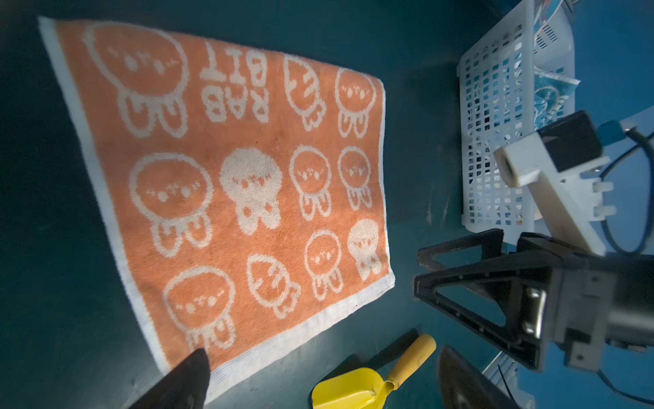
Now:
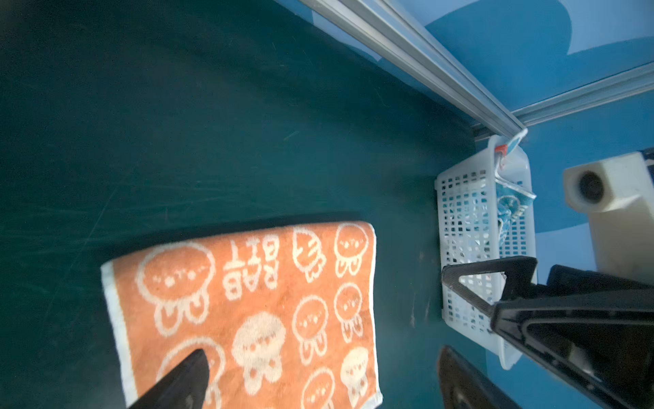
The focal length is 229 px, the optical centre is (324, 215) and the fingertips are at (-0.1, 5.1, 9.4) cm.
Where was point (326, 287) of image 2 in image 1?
[328, 144]
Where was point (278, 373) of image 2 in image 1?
[276, 220]
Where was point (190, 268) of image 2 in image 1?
[156, 56]
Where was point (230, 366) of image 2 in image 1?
[219, 196]
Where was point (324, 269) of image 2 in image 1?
[325, 119]
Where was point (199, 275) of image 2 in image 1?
[169, 72]
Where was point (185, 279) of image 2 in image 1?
[151, 69]
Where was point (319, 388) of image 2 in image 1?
[324, 251]
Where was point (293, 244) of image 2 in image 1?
[284, 73]
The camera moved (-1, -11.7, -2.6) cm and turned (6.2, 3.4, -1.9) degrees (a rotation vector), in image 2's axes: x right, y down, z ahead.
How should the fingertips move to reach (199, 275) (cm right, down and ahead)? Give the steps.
In image 1: (169, 72)
Lens distortion: small
Corrected for the turn = (169, 72) rotated by (-6.2, -3.4, 1.9) degrees = (163, 94)
Shift in y = 94 - 275 = -181 px
Pixels from centre = 94 - 215 = -121 px
Depth = (focal length · move down - pixels from centre · move ahead) / shift = (229 · (-11.7) - (-121) · (-2.6)) / (-181) = (-2679.3 - 314.6) / (-181) = -2993.9 / (-181) = 16.5 cm
Right of the camera ≈ -9.0 cm
Down from the camera ≈ 4.0 cm
Offset = (right, down, depth) - fingertips = (-9.0, 4.0, 16.5) - (-0.1, 5.1, 9.4) = (-8.9, -1.1, 7.1) cm
Would closing now pinch that exact spot? no
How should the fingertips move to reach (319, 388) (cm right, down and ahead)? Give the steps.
In image 1: (324, 251)
Lens distortion: small, but non-square pixels can throw off triangulation
Depth ≈ 24.8 cm
Right of the camera ≈ -0.5 cm
Down from the camera ≈ 17.5 cm
Offset = (right, down, depth) - fingertips = (-0.5, 17.5, 24.8) - (-0.1, 5.1, 9.4) = (-0.4, 12.4, 15.4) cm
Would closing now pinch that exact spot? no
